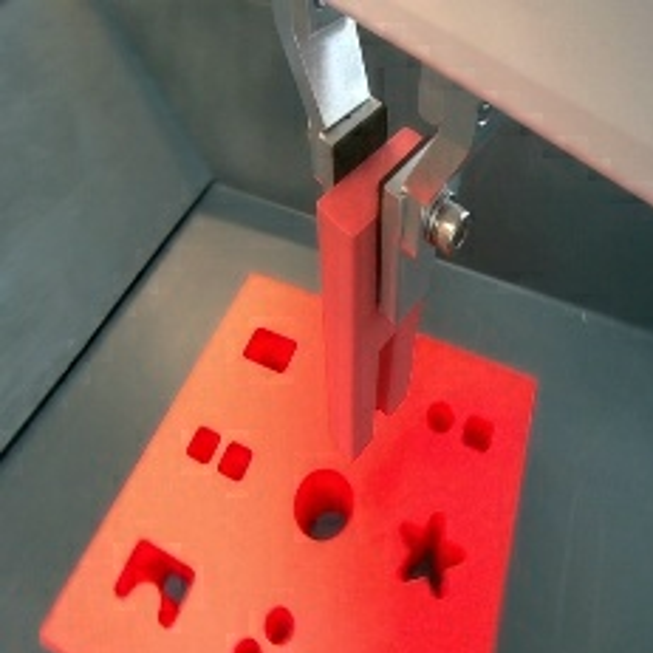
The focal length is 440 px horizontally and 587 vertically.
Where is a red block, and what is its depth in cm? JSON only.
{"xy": [309, 586], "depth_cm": 24.5}
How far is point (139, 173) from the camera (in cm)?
44.4
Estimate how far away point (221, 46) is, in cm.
42.3
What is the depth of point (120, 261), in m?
0.419
